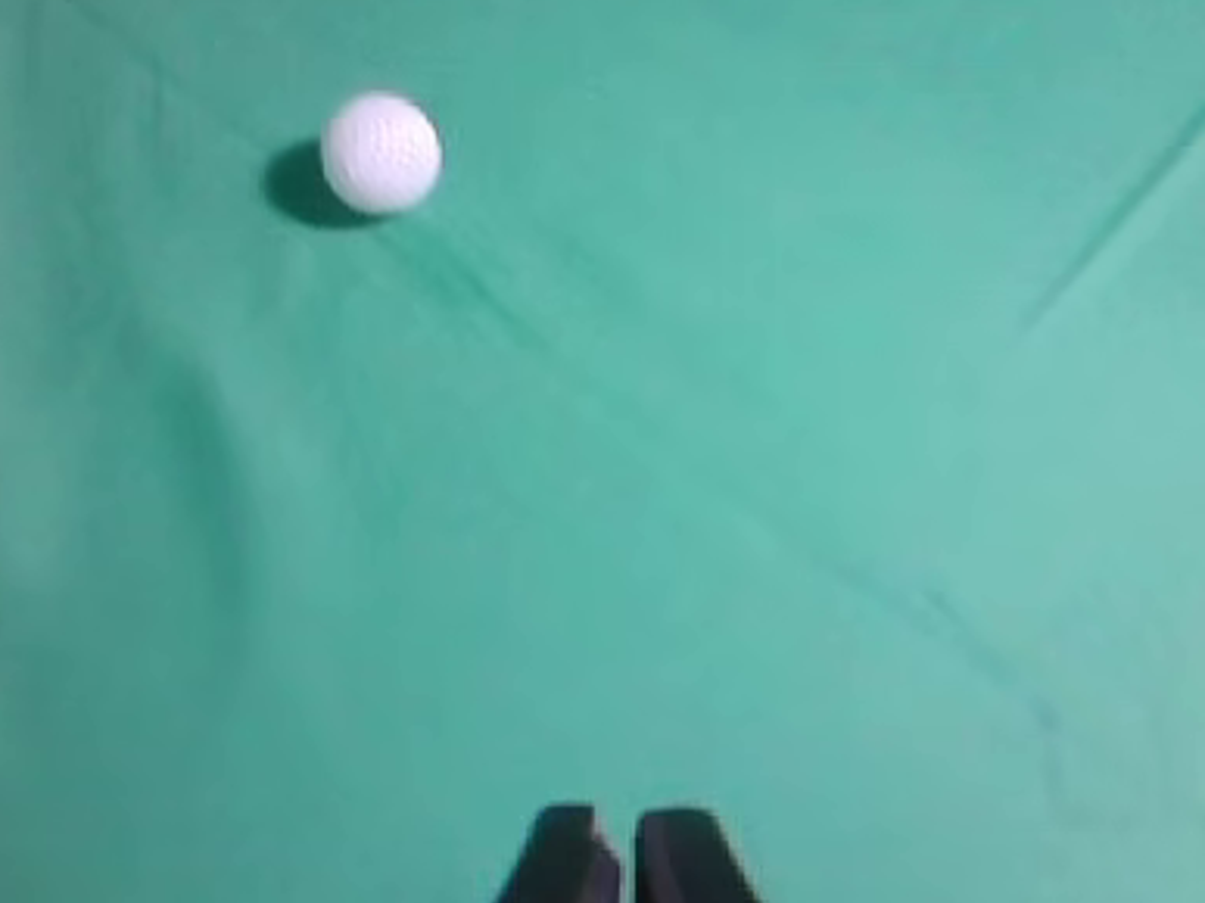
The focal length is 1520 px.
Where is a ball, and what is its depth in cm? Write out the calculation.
Pixel: (381, 144)
Opposite edges: (381, 91), (381, 213)
Span in the image = 213 - 91 = 122 px
True span ≈ 3.9 cm
Depth = focal length × true span / span in the image = 1520 × 3.9 / 122 = 48.6 cm
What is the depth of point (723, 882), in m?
0.102
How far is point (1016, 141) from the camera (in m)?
0.520
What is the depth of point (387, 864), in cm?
41.7
